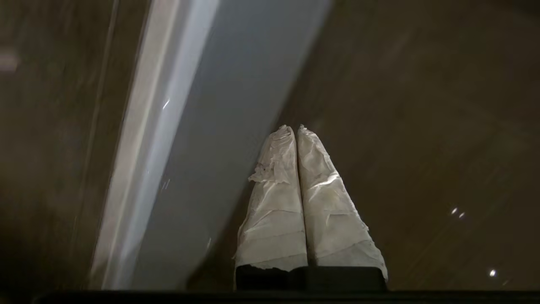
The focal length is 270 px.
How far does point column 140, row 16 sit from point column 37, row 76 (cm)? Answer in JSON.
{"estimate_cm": 24}

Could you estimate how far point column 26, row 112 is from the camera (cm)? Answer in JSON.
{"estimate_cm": 51}

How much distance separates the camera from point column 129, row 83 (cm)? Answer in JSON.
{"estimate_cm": 43}

